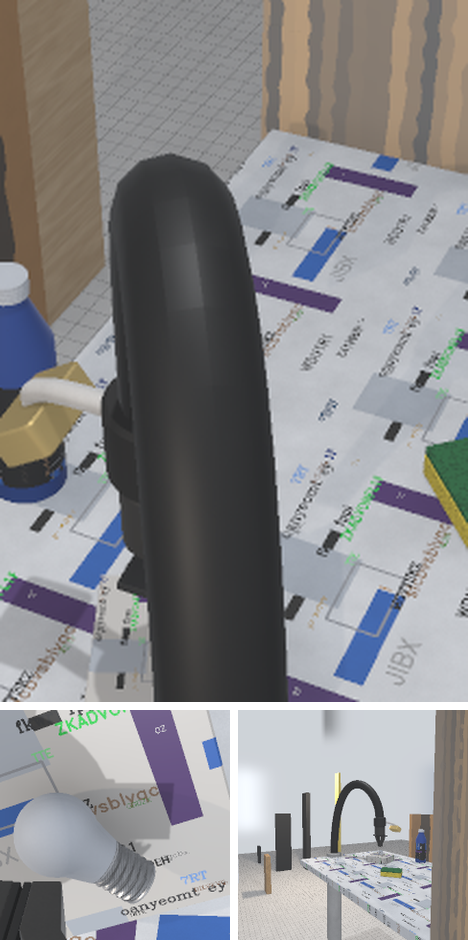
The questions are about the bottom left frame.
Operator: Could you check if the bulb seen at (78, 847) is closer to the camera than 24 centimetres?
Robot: yes
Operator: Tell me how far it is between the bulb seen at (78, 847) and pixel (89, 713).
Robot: The direct distance between the bulb seen at (78, 847) and pixel (89, 713) works out to 4.1 centimetres.
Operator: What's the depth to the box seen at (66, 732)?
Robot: The distance from the camera to the box seen at (66, 732) is 13.7 centimetres.
